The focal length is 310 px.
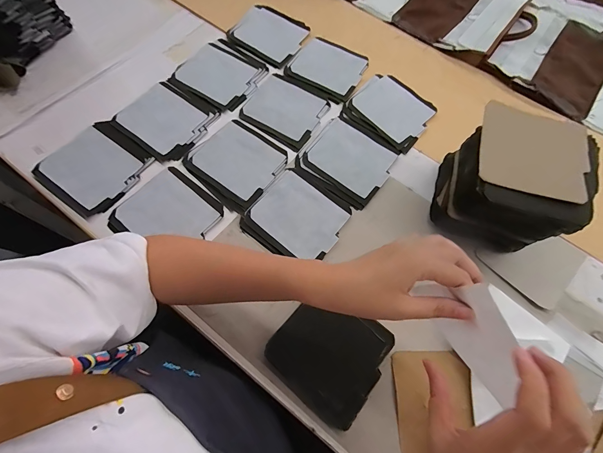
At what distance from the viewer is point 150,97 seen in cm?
56.0

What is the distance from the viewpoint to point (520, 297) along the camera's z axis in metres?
0.451

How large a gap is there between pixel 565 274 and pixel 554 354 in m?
0.136

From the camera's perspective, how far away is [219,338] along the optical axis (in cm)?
42.2

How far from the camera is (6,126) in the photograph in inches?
20.20

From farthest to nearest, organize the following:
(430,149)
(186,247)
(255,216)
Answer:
(430,149), (255,216), (186,247)

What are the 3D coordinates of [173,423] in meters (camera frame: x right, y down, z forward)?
(-0.102, 0.156, 0.245)

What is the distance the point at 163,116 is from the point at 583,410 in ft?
2.049

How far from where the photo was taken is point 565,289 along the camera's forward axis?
1.502 feet

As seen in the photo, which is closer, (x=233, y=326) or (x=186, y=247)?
(x=186, y=247)

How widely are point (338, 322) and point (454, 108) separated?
0.456 meters

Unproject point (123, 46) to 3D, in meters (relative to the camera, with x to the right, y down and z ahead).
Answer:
(-0.349, -0.352, 0.604)

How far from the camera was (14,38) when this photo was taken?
0.547m

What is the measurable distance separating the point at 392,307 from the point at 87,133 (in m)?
0.556

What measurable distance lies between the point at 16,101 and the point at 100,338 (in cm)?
53.0

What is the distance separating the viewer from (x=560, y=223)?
1.249 ft

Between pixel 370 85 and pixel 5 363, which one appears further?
pixel 370 85

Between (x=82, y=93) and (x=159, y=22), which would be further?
(x=159, y=22)

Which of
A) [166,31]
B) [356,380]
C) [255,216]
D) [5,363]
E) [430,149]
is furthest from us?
[166,31]

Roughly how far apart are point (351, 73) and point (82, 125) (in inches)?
19.32

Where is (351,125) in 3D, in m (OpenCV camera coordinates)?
(0.092, -0.185, 0.564)

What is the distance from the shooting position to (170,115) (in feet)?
1.781

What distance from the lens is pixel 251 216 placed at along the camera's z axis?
481 mm
